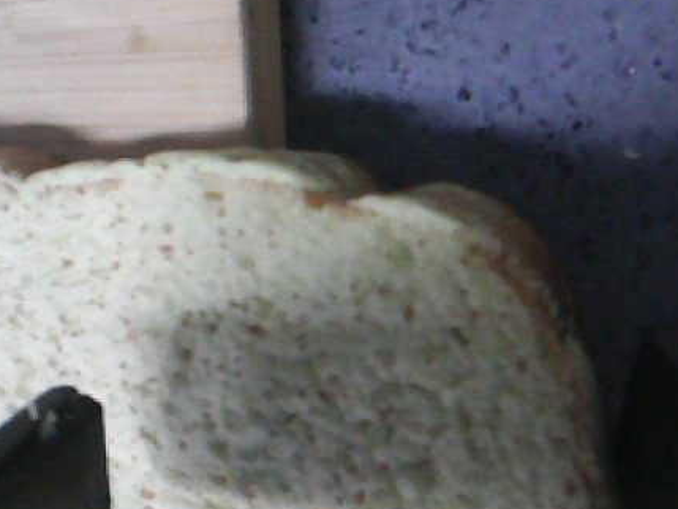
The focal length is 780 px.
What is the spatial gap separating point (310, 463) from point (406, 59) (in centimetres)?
7.8

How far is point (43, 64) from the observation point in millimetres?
161

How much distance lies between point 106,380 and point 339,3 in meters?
0.087

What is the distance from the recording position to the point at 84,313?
0.154 m

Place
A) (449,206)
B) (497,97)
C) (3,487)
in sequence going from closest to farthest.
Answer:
(3,487), (449,206), (497,97)

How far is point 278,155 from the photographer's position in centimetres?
13.4

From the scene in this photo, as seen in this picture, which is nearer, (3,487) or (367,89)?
(3,487)

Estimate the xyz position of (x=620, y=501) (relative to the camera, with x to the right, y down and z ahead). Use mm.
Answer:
(44, 39, 125)

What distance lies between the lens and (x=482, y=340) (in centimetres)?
12.5

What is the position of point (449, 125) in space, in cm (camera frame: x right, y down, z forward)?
(2.1, -2.5, 14.9)

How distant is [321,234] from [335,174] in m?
0.011

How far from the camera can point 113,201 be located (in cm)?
14.4

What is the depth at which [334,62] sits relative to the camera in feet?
0.509

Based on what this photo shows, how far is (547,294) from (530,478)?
0.099ft

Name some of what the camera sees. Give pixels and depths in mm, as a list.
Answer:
- worktop (552, 52): 140 mm
- bread (237, 386): 143 mm
- cutting board (32, 5): 158 mm

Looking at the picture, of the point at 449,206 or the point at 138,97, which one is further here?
the point at 138,97

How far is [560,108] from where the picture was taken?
142mm

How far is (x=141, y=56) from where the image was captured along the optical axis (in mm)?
152
